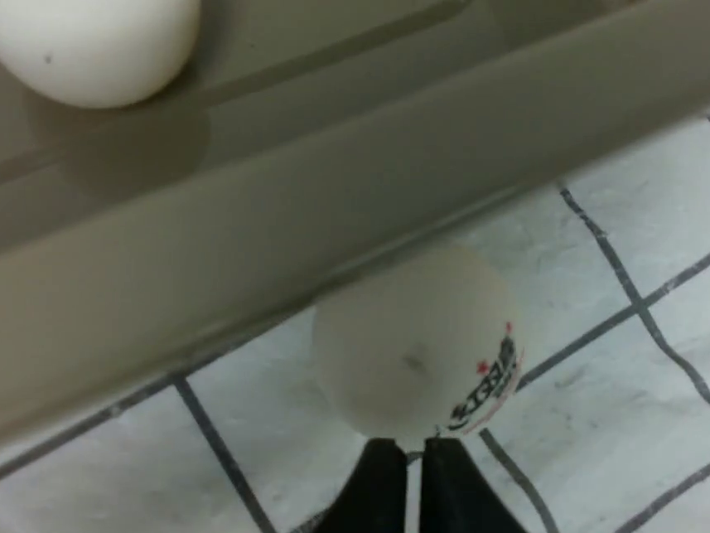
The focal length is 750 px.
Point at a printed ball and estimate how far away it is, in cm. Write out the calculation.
Position in the image: (417, 343)
Edges: (325, 396), (517, 312)
Apparent span = √((517 - 325)² + (396 - 312)²) = 210 px
Physical span ≈ 4.5 cm
Distance from the camera = focal length · physical span / apparent span = 750 · 4.5 / 210 = 16.1 cm
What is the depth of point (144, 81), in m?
0.145
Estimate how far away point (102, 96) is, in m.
0.144
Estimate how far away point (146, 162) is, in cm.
15.4
